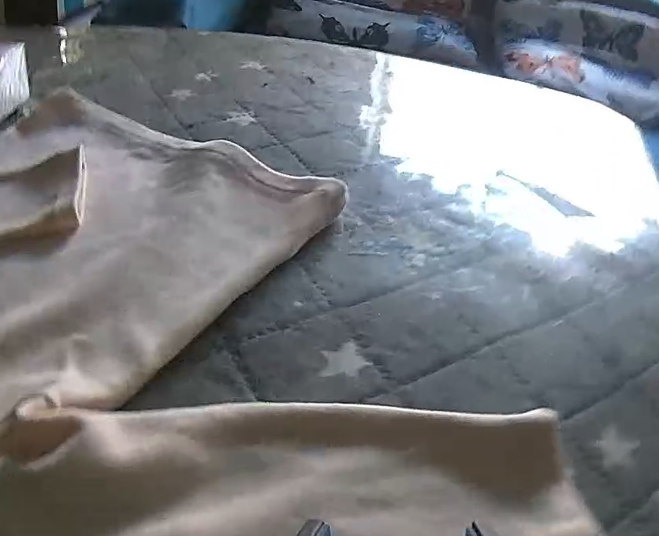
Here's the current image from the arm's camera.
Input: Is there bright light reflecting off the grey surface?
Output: Yes, a bright patch of light is reflecting off it.
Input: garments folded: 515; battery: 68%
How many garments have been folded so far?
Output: 515 garments have been folded so far.
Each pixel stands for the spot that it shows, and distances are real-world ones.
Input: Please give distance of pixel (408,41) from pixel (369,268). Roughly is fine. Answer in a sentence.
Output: I'd say 1431 mm.
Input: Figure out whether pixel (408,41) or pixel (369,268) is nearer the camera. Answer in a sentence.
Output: It looks like pixel (369,268) is nearer.
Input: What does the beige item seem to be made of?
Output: It seems to be made of soft, stretchy fabric.
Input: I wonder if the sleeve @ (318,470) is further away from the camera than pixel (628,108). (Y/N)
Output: N
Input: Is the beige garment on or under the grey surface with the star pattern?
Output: On
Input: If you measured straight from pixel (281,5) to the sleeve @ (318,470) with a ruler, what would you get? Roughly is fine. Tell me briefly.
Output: Around 1653 mm.
